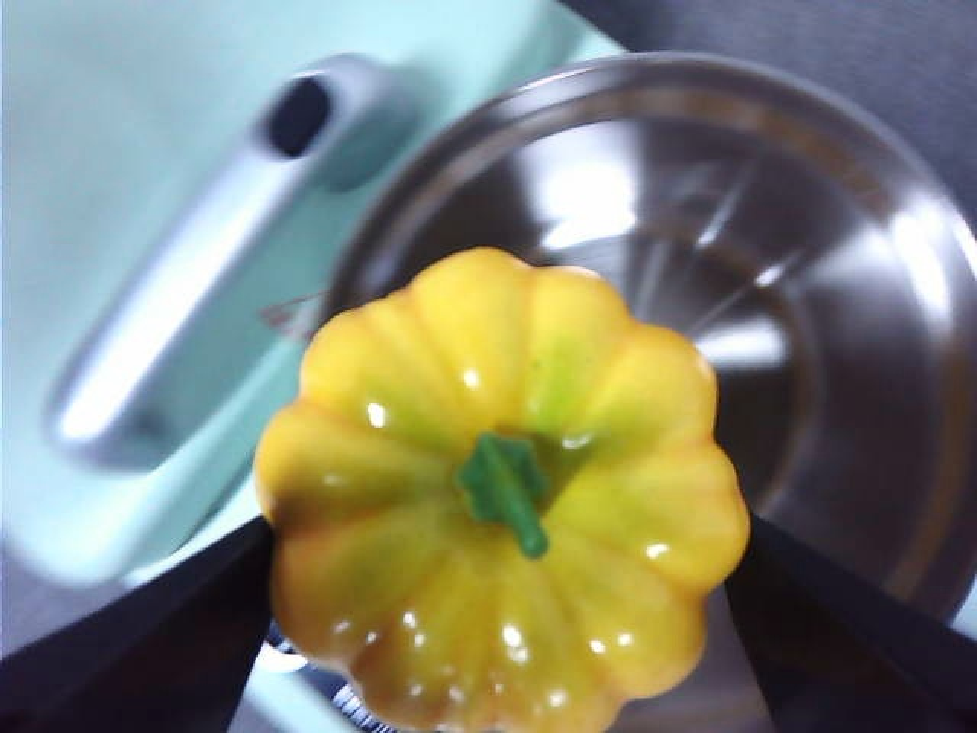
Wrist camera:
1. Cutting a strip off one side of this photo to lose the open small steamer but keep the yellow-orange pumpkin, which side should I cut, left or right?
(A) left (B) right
B
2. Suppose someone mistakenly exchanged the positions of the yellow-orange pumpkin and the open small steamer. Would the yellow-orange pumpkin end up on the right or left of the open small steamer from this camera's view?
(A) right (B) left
A
